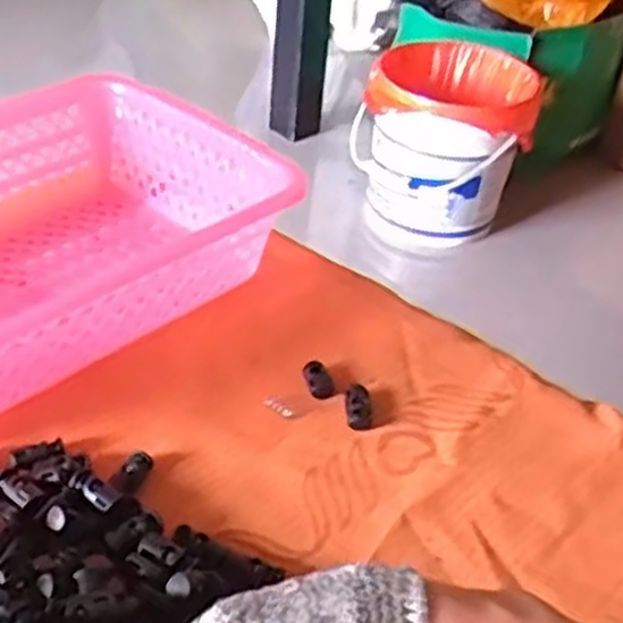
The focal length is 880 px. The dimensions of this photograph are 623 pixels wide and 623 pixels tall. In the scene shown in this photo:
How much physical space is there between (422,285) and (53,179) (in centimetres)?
109.9

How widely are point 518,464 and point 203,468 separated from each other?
0.16 metres

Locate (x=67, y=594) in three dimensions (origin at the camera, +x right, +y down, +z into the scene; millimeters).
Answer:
(-95, 110, 333)

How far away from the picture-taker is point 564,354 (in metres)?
1.76

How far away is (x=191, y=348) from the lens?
0.53 meters

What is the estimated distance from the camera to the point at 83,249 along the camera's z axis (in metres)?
0.58

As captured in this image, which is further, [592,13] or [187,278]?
[592,13]

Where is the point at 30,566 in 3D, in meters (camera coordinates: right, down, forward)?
(-0.113, 0.103, 0.344)

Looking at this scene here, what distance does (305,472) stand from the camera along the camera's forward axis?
0.45m

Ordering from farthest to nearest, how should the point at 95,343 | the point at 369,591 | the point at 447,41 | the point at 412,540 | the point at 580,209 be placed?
the point at 580,209 → the point at 447,41 → the point at 95,343 → the point at 412,540 → the point at 369,591

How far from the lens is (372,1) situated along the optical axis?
207.5cm

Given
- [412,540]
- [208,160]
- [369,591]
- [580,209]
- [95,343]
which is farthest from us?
[580,209]

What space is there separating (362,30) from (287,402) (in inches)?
72.11

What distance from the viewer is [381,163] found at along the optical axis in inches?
58.83

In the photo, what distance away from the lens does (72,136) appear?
2.039 ft

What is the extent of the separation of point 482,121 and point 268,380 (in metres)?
0.99

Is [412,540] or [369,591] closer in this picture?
[369,591]

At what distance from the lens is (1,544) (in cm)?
35.6

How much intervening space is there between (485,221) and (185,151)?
1.04 metres

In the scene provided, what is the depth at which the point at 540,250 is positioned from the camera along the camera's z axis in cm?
168.4

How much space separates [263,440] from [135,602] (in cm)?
13.2

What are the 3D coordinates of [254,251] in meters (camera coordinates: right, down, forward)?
(-0.035, -0.037, 0.543)

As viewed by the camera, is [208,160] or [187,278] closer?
[187,278]
